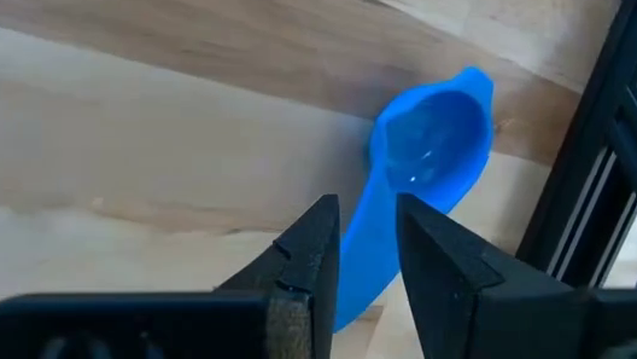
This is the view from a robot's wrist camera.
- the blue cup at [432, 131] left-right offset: 3 cm right
